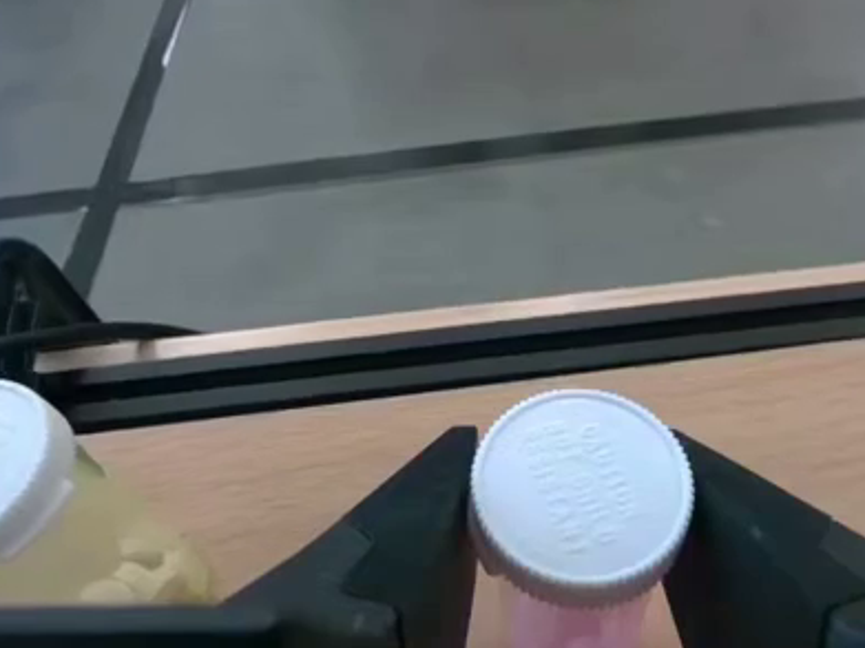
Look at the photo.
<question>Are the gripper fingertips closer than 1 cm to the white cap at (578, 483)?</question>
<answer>No</answer>
